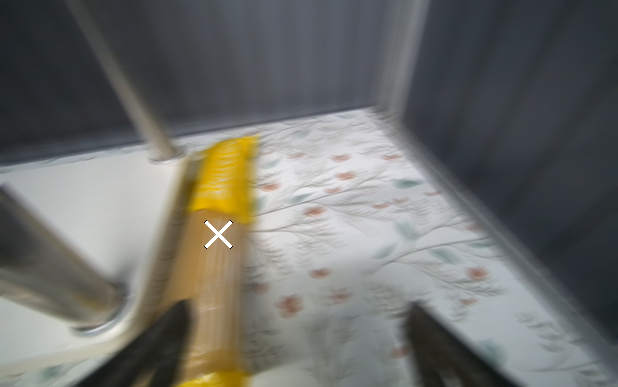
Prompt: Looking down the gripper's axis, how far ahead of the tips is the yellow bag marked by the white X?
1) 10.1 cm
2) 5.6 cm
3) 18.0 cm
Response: 1

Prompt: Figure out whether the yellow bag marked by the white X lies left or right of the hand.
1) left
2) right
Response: 1

